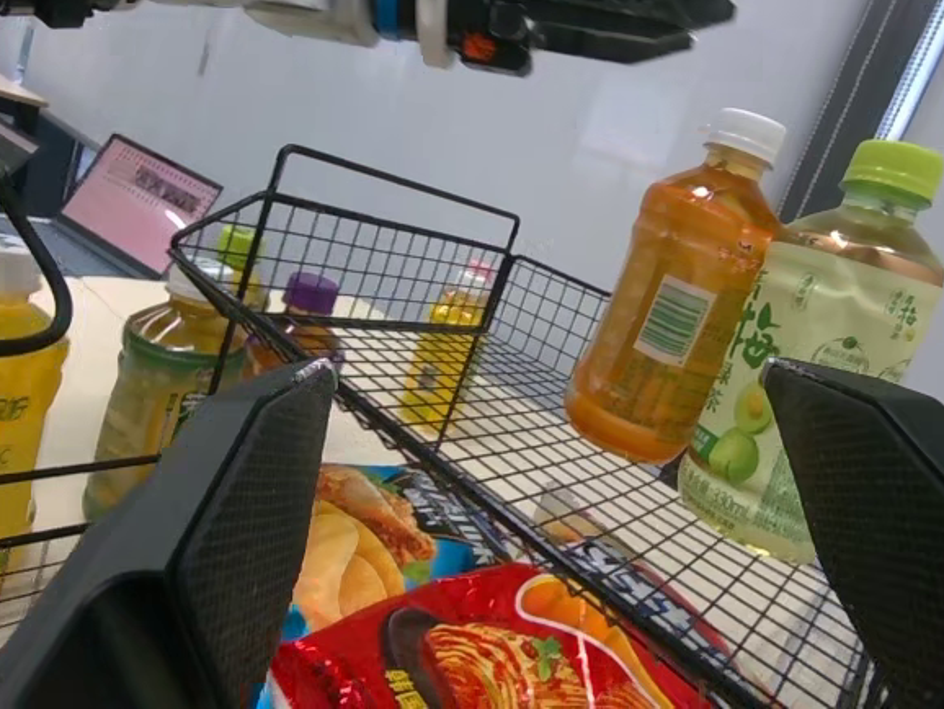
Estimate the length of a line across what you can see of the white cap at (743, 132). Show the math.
Physical size ≈ 3.0 cm
Opposite edges: (713, 122), (781, 145)
Size in pixels = sqrt((781 - 713)^2 + (145 - 122)^2) = 72 px
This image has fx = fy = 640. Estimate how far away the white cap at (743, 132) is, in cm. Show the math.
Distance from the camera = focal length * physical size / size in pixels = 640 * 3.0 / 72 = 26.7 cm
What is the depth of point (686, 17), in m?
0.255
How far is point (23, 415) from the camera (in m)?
0.273
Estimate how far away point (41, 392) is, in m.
0.278
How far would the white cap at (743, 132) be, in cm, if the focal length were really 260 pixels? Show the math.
Distance from the camera = focal length * physical size / size in pixels = 260 * 3.0 / 72 = 10.8 cm
